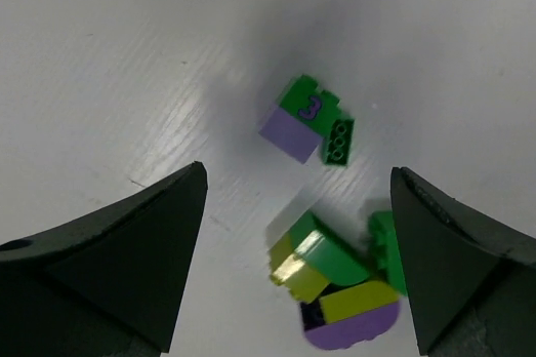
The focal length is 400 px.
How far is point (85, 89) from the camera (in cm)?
23.7
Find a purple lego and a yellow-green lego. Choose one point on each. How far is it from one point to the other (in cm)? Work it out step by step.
Purple lego: at (286, 131), depth ≈ 22.5 cm
Yellow-green lego: at (304, 282), depth ≈ 24.1 cm
Difference in the image plane ≈ 9.1 cm
Depth difference = 24.1 − 22.5 = 1.6 cm
Total distance = √(difference in the image plane² + depth difference²) = √(9.1² + 1.6²) = 9.2 cm
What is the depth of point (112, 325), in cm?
8.2
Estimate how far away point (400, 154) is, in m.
0.27
